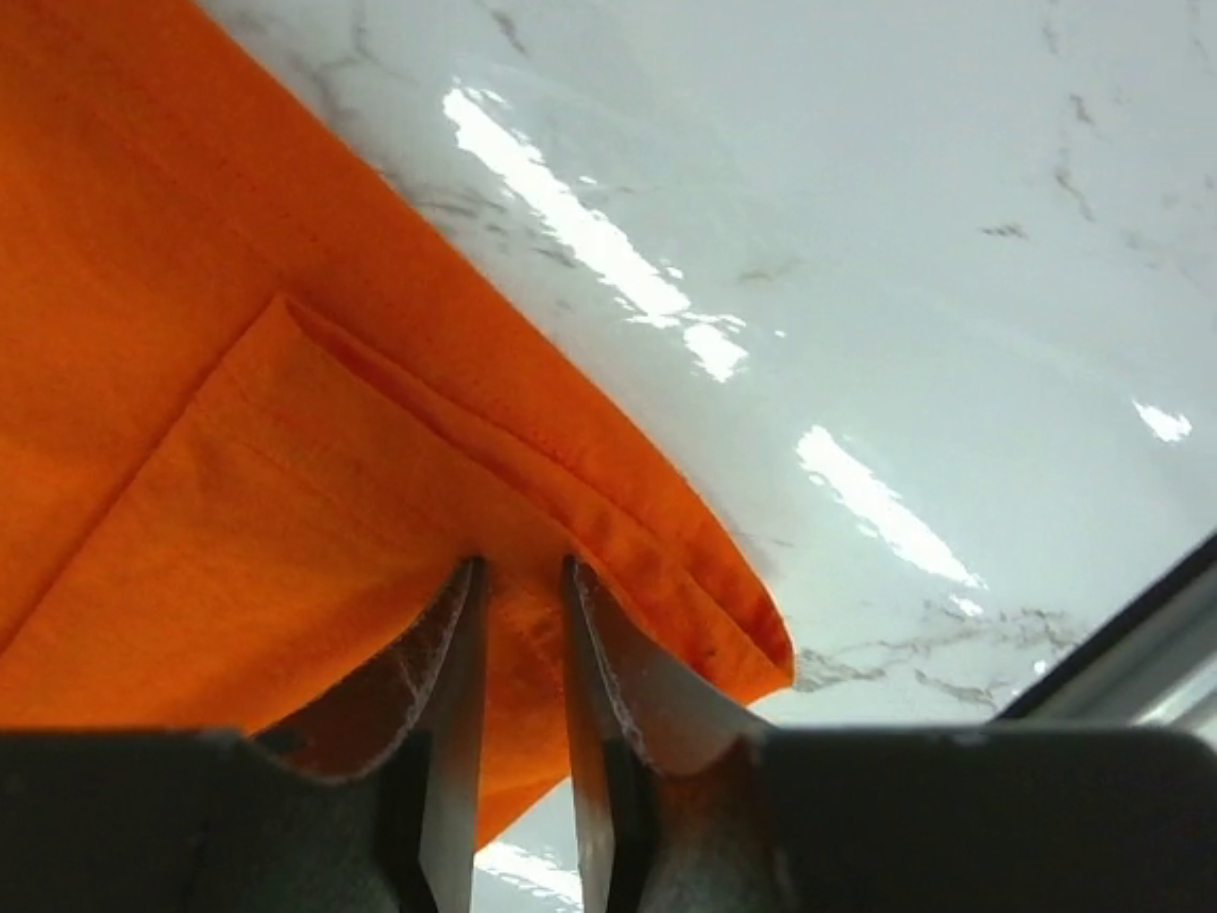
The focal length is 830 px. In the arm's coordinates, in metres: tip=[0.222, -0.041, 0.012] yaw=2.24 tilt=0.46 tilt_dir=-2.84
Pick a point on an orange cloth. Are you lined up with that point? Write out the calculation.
Orange cloth: pixel (194, 408)
Spot straight below the gripper: (522, 578)
Offset right in the image ≈ -0.050 m
Offset up in the image ≈ 0.036 m
Image right, in the arm's axes = (cos(yaw), sin(yaw)) = (cos(2.24), sin(2.24)) = (-0.620, 0.784)
Image up, in the arm's axes = (-sin(yaw), cos(yaw)) = (-0.784, -0.620)
Move = offset right × image right + offset up × image up = -0.050 × (-0.620, 0.784) + 0.036 × (-0.784, -0.620) = (0.003, -0.062) m
Target = tip + move = (0.222, -0.041) + (0.003, -0.062) = (0.225, -0.103) m
Distance to move = √(0.003² + (-0.062)²) = 0.062 m
Lined up (within 0.02 m)? 0.062 ≥ 0.02, so no
